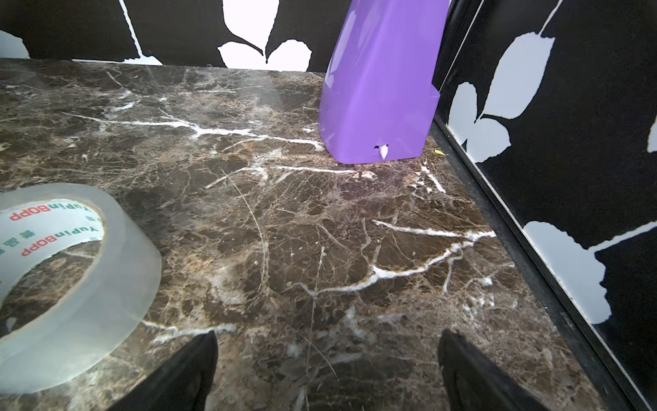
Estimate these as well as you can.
[request] Estimate depth: the point at (137, 182). [centimeters] Number only.
[reply] 20.5
[request] The point at (417, 192) and the point at (346, 393): which is further from the camera?
[reply] point at (417, 192)
[request] hey which is further back, the point at (329, 294) or the point at (490, 146)
[reply] point at (490, 146)
[request] So how much further back is the point at (564, 65) than the point at (311, 288), then in centimeters? Number only.
[reply] 6.7
[request] How much distance lies between the point at (346, 393) and the point at (311, 288), point to point in centimeters? Number only.
[reply] 6.2
